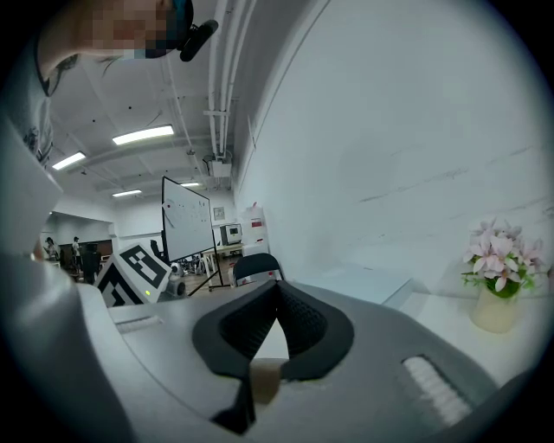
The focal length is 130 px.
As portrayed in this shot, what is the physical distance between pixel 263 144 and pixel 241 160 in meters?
1.401

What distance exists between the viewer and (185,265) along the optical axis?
11.080ft

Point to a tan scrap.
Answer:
[263,380]

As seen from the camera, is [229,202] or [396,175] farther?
[229,202]

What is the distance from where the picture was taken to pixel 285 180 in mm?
958

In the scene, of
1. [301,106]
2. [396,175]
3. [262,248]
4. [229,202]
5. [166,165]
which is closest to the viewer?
[396,175]

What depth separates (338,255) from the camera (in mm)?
562

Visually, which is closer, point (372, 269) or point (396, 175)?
point (396, 175)

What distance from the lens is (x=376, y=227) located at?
1.249 ft

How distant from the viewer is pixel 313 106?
0.541 m

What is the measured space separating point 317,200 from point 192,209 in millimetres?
1651

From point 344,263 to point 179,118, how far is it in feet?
11.653

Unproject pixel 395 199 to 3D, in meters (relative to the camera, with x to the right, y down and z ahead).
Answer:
(0.353, -0.059, 0.313)

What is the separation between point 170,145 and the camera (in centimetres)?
247.7

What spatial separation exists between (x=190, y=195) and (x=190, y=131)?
6.771ft

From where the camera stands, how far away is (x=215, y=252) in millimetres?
2148

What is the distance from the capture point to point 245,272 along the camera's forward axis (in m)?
1.103

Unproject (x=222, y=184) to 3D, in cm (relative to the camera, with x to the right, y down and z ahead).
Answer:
(-218.2, -137.5, 491.6)
